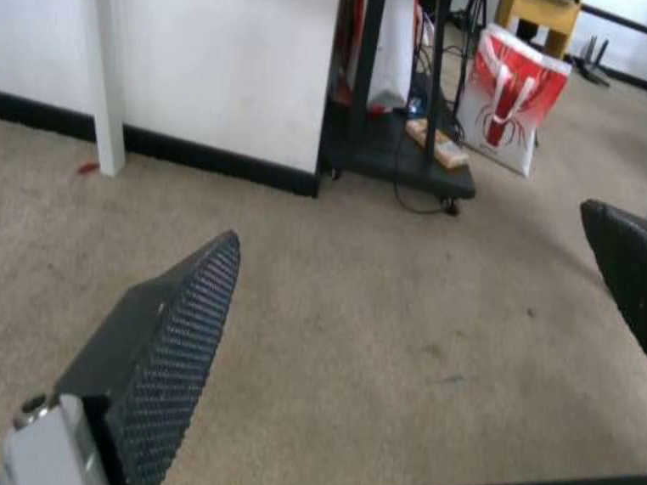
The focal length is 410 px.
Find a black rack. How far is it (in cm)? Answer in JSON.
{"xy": [365, 144], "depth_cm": 109.9}
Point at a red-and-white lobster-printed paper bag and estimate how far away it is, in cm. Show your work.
Location: (515, 83)
Endpoints: (467, 82), (545, 115)
Size in pixels = √((545 − 467)² + (115 − 82)²) = 85 px
True size ≈ 26.7 cm
Depth = focal length × true size ÷ size in pixels = 410 × 26.7 ÷ 85 = 128.8 cm
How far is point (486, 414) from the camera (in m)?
0.70
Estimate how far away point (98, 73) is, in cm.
77.6
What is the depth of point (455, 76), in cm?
194.4
